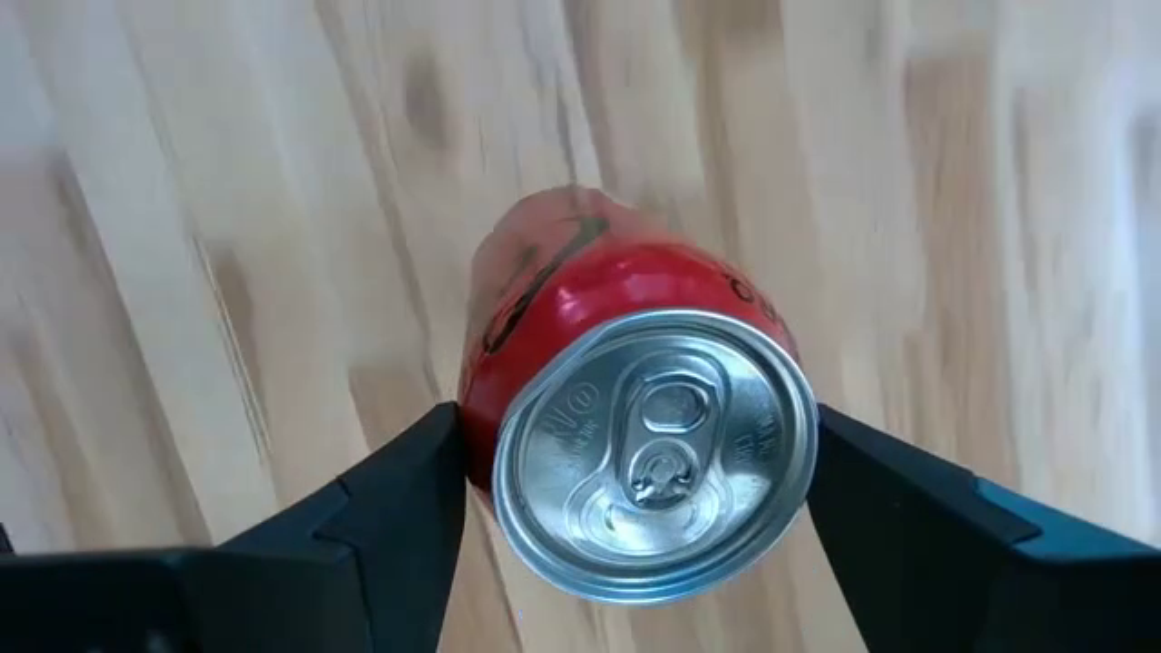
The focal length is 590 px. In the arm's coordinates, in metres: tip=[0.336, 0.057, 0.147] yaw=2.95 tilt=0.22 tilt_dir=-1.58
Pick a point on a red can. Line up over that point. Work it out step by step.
Red can: pixel (599, 292)
Spot straight below the gripper: (649, 427)
Offset right in the picture ≈ -0.008 m
Offset up in the picture ≈ 0.027 m
Picture right, in the arm's axes = (cos(yaw), sin(yaw)) = (cos(2.95), sin(2.95)) = (-0.982, 0.190)
Picture up, in the arm's axes = (-sin(yaw), cos(yaw)) = (-0.190, -0.982)
Move = offset right * picture right + offset up * picture up = -0.008 * (-0.982, 0.190) + 0.027 * (-0.190, -0.982) = (0.003, -0.028) m
New position = tip + move = (0.336, 0.057) + (0.003, -0.028) = (0.339, 0.029) m
Distance to move = sqrt(0.003^2 + (-0.028)^2) = 0.028 m
Lined up to begin with (within 0.02 m)? 0.028 >= 0.02, so no
